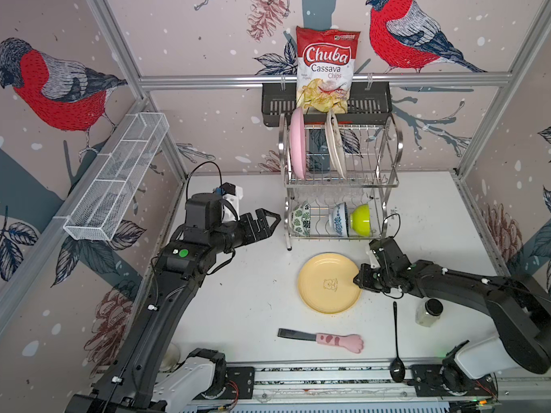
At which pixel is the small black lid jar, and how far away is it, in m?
(422, 317), 0.796 m
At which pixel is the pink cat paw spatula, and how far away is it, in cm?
(352, 342), 79.4 cm
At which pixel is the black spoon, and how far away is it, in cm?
(397, 372), 75.9 cm
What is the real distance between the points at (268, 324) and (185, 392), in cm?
34.5
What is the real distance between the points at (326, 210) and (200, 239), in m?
0.575
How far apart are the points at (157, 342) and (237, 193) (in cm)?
33.9
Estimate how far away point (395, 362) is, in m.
0.772
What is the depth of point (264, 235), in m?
0.635
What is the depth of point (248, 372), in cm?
75.8
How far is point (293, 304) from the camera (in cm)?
87.7
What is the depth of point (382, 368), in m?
0.777
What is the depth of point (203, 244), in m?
0.544
